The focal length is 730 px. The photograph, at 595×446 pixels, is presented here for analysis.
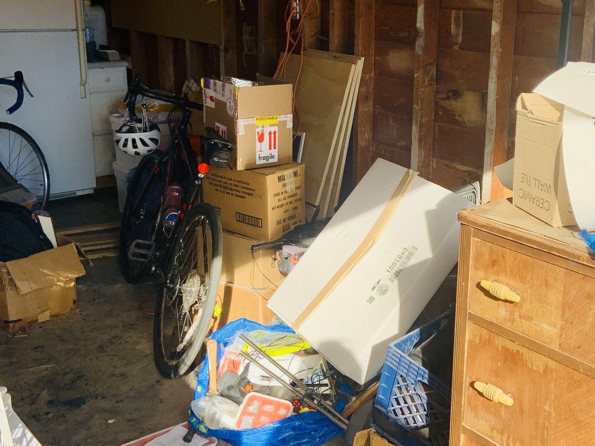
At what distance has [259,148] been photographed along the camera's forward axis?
3.50 m

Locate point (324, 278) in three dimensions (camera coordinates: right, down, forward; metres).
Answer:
(0.11, 0.21, 2.79)

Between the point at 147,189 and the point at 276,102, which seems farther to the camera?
the point at 147,189

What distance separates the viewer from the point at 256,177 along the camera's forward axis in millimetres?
3377

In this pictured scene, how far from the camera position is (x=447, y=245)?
8.48ft

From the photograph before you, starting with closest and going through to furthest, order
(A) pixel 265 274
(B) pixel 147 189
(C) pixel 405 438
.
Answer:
(C) pixel 405 438
(A) pixel 265 274
(B) pixel 147 189

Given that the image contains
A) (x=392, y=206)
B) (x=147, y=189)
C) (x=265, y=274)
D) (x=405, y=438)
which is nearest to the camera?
(x=405, y=438)

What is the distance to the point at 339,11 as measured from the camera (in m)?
3.84

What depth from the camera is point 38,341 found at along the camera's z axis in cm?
361

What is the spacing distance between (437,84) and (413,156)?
365mm

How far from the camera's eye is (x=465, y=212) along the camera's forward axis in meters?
1.78

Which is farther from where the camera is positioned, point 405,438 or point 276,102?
point 276,102

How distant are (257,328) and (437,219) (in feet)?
2.95

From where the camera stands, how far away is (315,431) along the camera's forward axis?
2711mm

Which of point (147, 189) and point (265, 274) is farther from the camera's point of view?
point (147, 189)

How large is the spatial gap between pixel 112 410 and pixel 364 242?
3.96ft

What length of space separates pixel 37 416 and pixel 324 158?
5.84ft

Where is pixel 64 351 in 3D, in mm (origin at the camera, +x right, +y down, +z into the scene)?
(-1046, 581, 3500)

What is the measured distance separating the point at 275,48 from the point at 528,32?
1904 millimetres

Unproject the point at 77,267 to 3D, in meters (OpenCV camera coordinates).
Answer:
(-1.09, 0.22, 3.84)

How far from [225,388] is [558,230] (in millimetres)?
1609

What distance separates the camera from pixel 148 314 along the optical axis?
12.5 feet

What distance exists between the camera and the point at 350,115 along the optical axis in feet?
12.3
